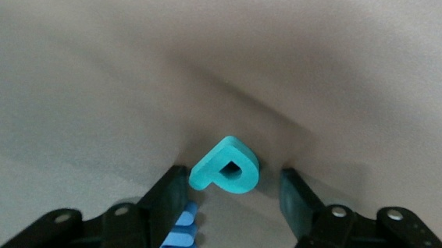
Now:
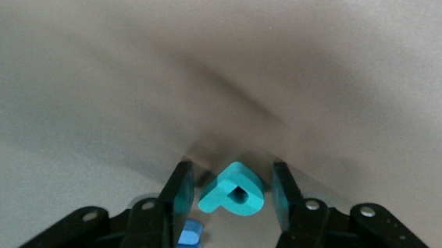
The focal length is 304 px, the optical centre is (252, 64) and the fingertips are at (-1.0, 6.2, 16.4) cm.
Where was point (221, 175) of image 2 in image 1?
[213, 149]
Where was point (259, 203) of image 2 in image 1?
[254, 179]
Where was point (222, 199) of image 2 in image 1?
[214, 175]
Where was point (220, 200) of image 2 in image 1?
[212, 177]
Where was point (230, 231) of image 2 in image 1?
[224, 210]
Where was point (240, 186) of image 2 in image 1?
[234, 161]
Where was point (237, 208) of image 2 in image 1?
[230, 185]
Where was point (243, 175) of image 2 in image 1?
[236, 148]
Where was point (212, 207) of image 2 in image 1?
[203, 184]
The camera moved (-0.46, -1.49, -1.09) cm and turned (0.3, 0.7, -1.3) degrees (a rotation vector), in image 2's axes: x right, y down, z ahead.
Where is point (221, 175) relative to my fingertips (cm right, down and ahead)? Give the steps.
In image 1: (213, 149)
Lens distortion: small
Corrected for the turn = (213, 149) rotated by (-0.3, -0.7, 1.3) degrees = (207, 150)
Parallax in y = 150 - 175 = -25 px
Pixels from centre = 150 - 64 = 86 px
Depth = (focal length × move down - pixels from centre × move ahead) / parallax = (304 × (-1.49) - 86 × (-1.09)) / (-25) = (-452.96 - (-93.74)) / (-25) = -359.22 / (-25) = 14.4 cm
Right of the camera = (x - centre x) × depth / focal length = (221 - 252) × 14.4 / 304 = -1.5 cm
Down from the camera = (y - centre y) × depth / focal length = (175 - 64) × 14.4 / 304 = 5.3 cm
From the fingertips = (right, down, depth) - fingertips = (-1.5, 5.3, 14.4) - (-1.0, 6.2, 16.4) = (-0.5, -0.9, -2.0) cm
Between the fingers? maybe
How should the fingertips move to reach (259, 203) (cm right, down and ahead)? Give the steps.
In image 1: (254, 179)
Lens distortion: small
Corrected for the turn = (254, 179) rotated by (-0.3, -0.7, 1.3) degrees = (248, 181)
Parallax in y = 181 - 203 = -22 px
Pixels from centre = 181 - 64 = 117 px
Depth = (focal length × move down - pixels from centre × move ahead) / parallax = (304 × (-1.49) - 117 × (-1.09)) / (-22) = (-452.96 - (-127.53)) / (-22) = -325.43 / (-22) = 14.8 cm
Right of the camera = (x - centre x) × depth / focal length = (259 - 252) × 14.8 / 304 = 0.3 cm
Down from the camera = (y - centre y) × depth / focal length = (203 - 64) × 14.8 / 304 = 6.8 cm
From the fingertips = (right, down, depth) - fingertips = (0.3, 6.8, 14.8) - (-1.0, 6.2, 16.4) = (1.3, 0.6, -1.6) cm
Between the fingers? yes
